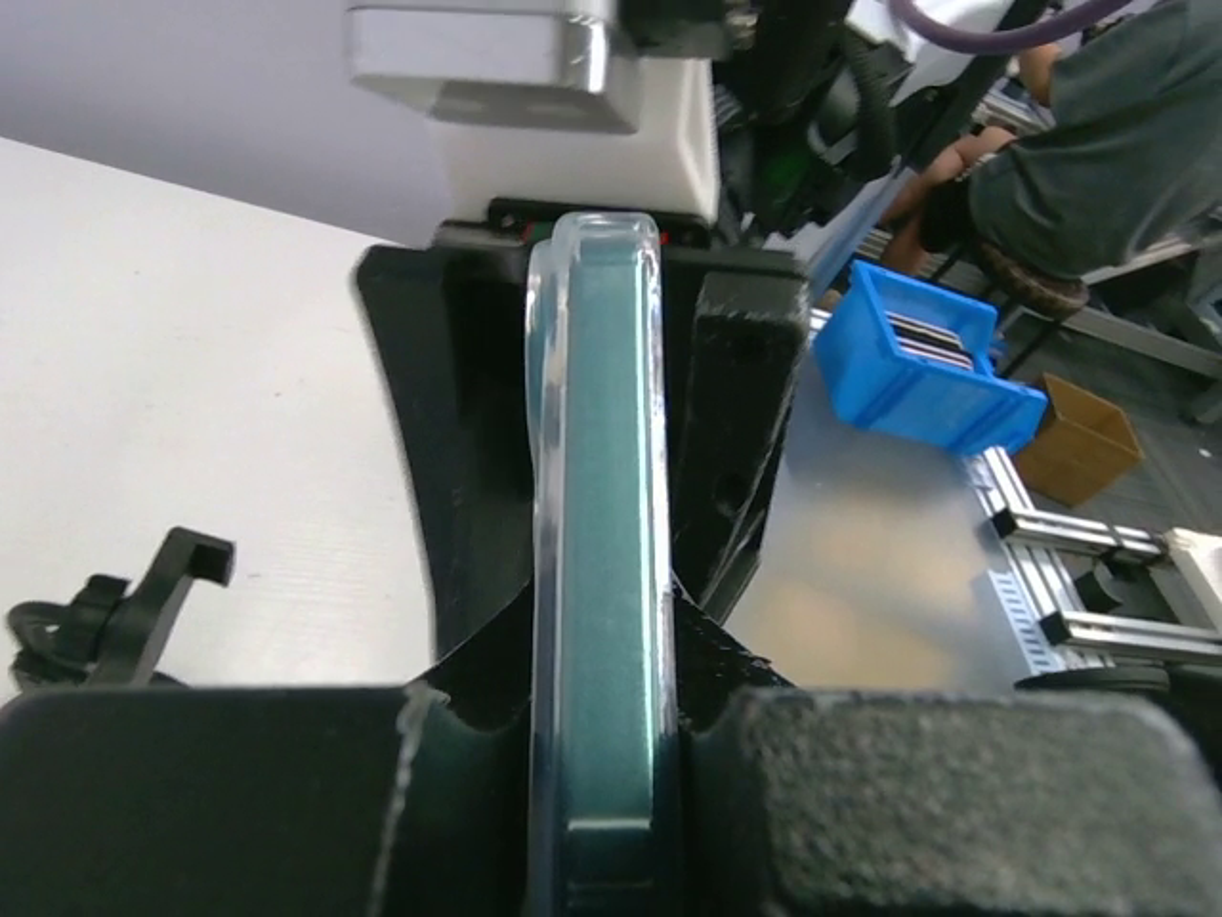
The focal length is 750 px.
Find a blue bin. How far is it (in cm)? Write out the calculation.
Position in the image: (928, 362)
Opposite edges: (822, 330), (1045, 409)
Size in pixels = √((1045 − 822)² + (409 − 330)²) = 237 px
Real size ≈ 26.1 cm
Depth = focal length × real size / size in pixels = 750 × 26.1 / 237 = 82.6 cm
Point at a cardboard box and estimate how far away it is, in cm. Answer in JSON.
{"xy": [1079, 442], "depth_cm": 231.4}
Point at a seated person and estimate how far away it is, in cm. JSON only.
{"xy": [1110, 134], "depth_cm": 151.9}
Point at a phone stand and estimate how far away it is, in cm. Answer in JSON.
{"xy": [115, 610], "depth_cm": 23.7}
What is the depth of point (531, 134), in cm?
14.5
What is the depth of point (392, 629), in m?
0.487
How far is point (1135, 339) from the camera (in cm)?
335.7
